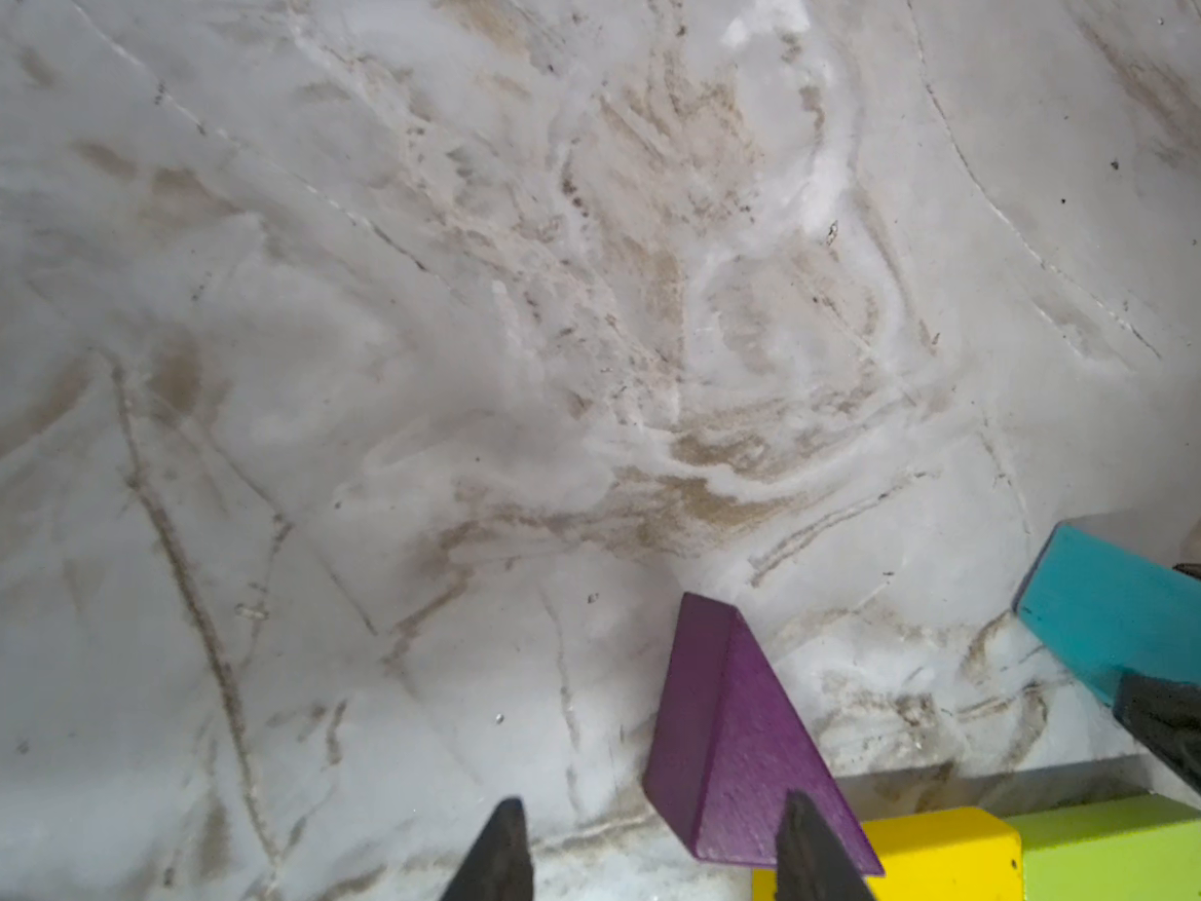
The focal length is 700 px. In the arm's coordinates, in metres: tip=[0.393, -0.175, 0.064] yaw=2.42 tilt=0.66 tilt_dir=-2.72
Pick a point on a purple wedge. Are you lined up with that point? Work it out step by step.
Purple wedge: at (733, 751)
Spot straight below the gripper: (578, 727)
Error right in the image: about 0.021 m
Error up in the image: about 0.001 m
Image right, in the arm's axes = (cos(yaw), sin(yaw)) = (cos(2.42), sin(2.42)) = (-0.751, 0.661)
Image up, in the arm's axes = (-sin(yaw), cos(yaw)) = (-0.661, -0.751)
Move = error right * image right + error up * image up = 0.021 * (-0.751, 0.661) + 0.001 * (-0.661, -0.751) = (-0.016, 0.013) m
Goal = tip + move = (0.393, -0.175) + (-0.016, 0.013) = (0.377, -0.162) m
Length of the move = sqrt((-0.016)^2 + 0.013^2) = 0.021 m
Lined up (within 0.02 m)? 0.021 >= 0.02, so no
